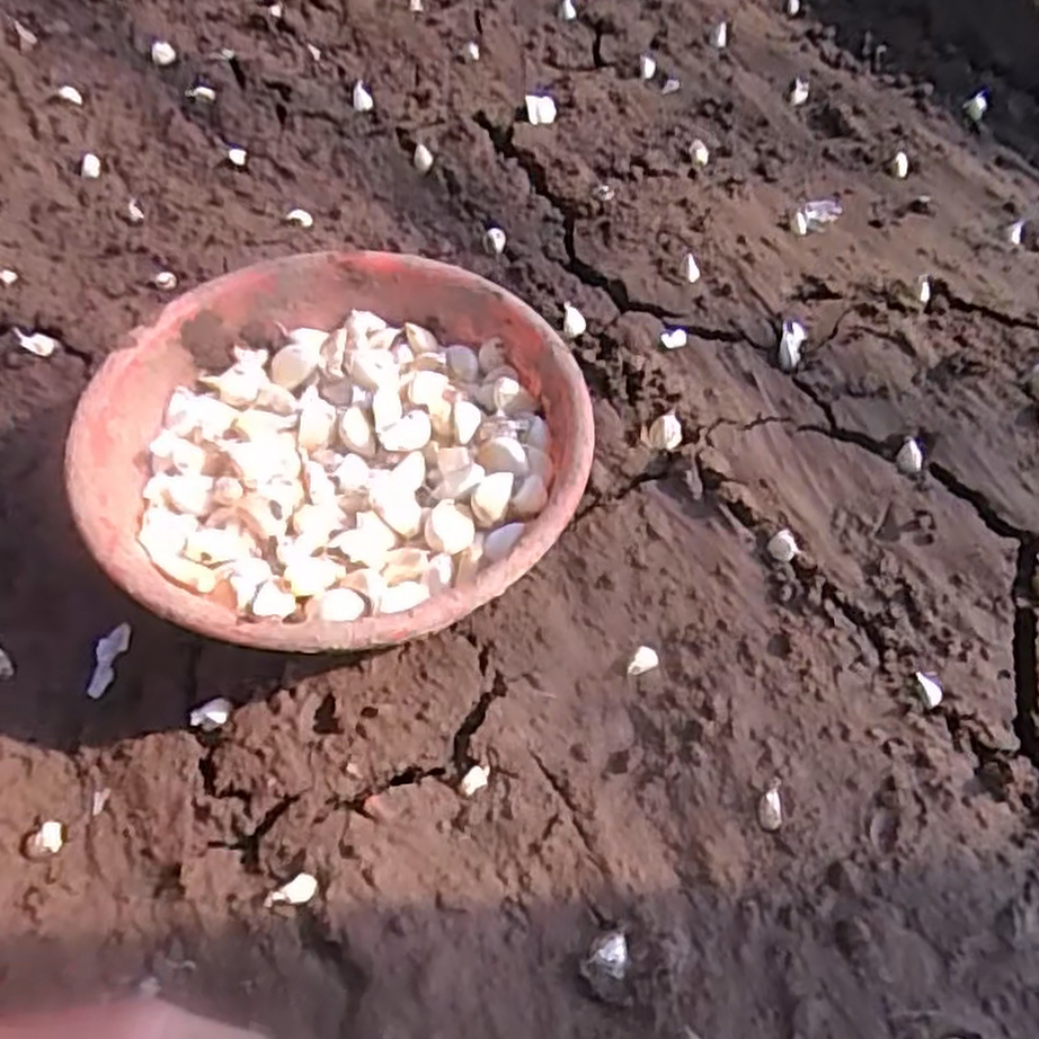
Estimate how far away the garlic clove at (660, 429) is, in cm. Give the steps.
Edges: (645, 443), (679, 420)
Real size ≈ 2.8 cm
Apparent size = √((679 − 645)² + (443 − 420)²) = 41 px
Focal length ≈ 880 px
Distance = focal length × real size ÷ apparent size = 880 × 2.8 ÷ 41 = 60.1 cm
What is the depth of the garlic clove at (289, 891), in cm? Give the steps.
Edges: (265, 907), (314, 875)
Real size ≈ 3.1 cm
Apparent size = √((314 − 265)² + (907 − 875)²) = 59 px
Distance = focal length × real size ÷ apparent size = 880 × 3.1 ÷ 59 = 46.2 cm
